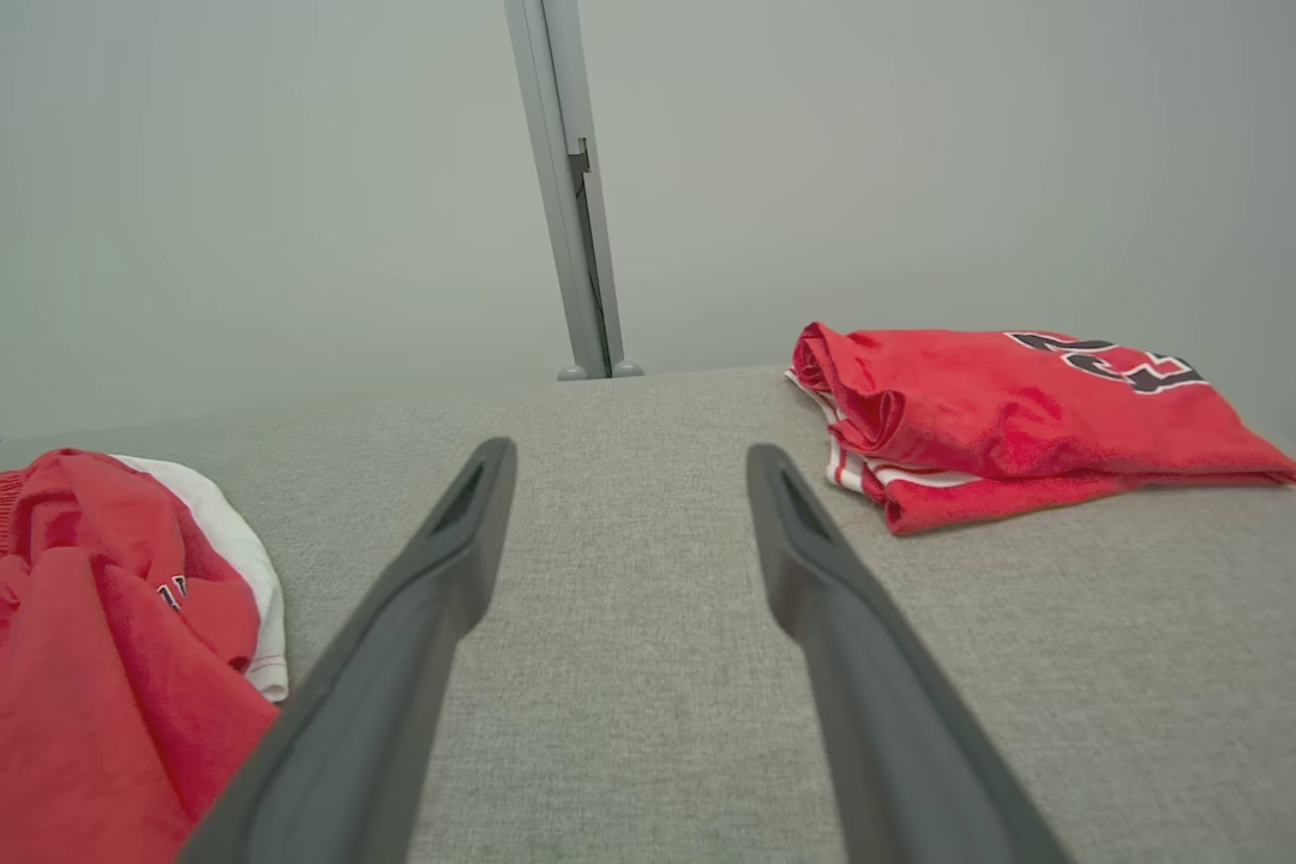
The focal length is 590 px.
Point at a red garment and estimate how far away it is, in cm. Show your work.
Location: (1054, 418)
Endpoints: (830, 427), (1267, 443)
Span in the image = sqrt((1267 - 830)**2 + (443 - 427)**2) = 437 px
Actual span ~ 20.0 cm
Distance from the camera = focal length * actual span / span in the image = 590 * 20.0 / 437 = 27.0 cm
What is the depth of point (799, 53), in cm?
55.8
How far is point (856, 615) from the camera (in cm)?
7.4
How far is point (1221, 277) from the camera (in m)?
0.63
